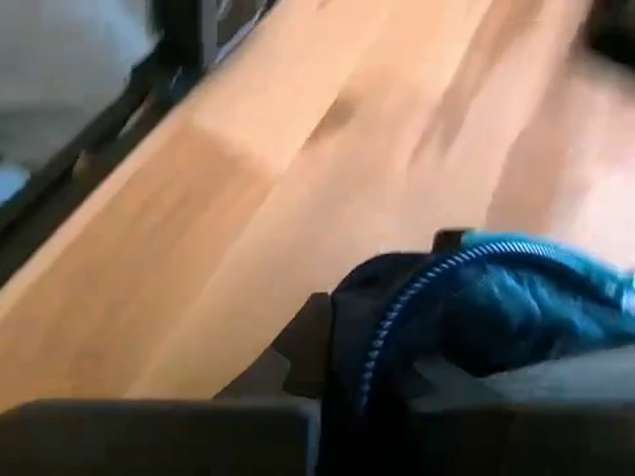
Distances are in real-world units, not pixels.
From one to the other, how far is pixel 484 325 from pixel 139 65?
0.16 m

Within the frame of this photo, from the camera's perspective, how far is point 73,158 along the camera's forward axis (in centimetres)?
15.5

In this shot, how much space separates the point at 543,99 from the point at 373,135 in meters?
0.12

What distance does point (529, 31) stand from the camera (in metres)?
0.27

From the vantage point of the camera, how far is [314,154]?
18.8cm

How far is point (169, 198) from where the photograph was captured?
0.16 metres

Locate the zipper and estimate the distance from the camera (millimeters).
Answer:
[381,324], 81 millimeters

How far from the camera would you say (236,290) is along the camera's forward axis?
15.4cm

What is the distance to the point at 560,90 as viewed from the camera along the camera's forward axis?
0.843ft

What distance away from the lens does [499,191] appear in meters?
0.21

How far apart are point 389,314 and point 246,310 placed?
0.08 m

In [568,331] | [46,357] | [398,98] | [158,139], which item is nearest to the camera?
[568,331]

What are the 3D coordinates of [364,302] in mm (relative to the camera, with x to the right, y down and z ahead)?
(10, 14, 93)

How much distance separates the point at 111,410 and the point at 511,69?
10.89 inches

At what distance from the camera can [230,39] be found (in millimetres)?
175

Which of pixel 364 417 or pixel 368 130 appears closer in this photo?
pixel 364 417

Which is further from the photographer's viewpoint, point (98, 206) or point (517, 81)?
point (517, 81)

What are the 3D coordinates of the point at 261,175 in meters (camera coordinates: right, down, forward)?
(-0.023, -0.026, 0.176)
